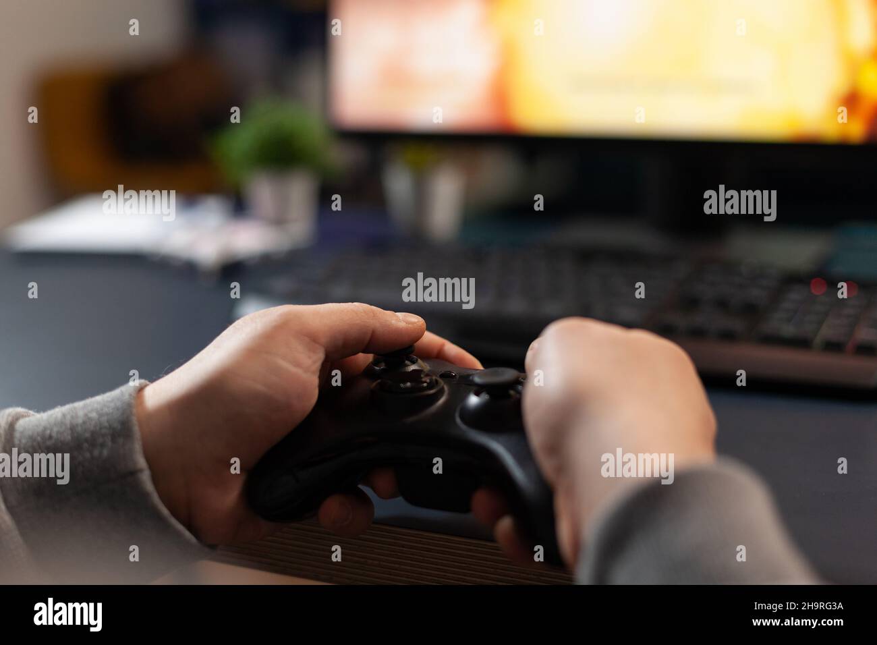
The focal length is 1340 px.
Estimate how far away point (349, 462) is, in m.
0.609
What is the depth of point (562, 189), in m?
1.213
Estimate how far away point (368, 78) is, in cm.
107.1
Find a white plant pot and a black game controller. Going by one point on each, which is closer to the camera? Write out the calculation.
White plant pot: pixel (426, 200), depth: about 114.1 cm
Black game controller: pixel (411, 444), depth: about 59.9 cm
Compare the depths: 59.9 < 114.1
Answer: black game controller
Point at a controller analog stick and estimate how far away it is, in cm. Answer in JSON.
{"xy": [494, 401], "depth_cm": 59.8}
